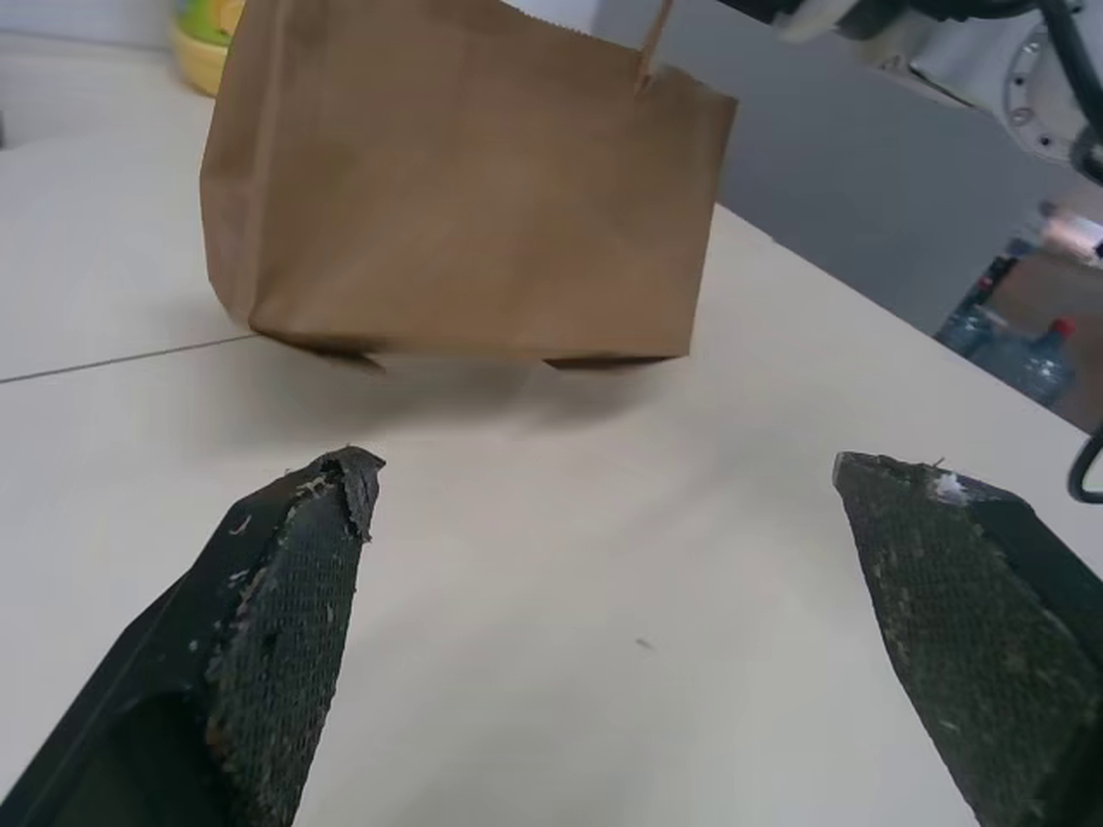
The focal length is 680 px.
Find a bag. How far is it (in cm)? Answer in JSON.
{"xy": [438, 176], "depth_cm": 24.7}
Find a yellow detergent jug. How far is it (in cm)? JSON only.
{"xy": [197, 55], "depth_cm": 50.2}
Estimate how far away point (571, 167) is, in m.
0.27
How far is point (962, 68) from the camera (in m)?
0.25
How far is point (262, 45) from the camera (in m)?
0.21
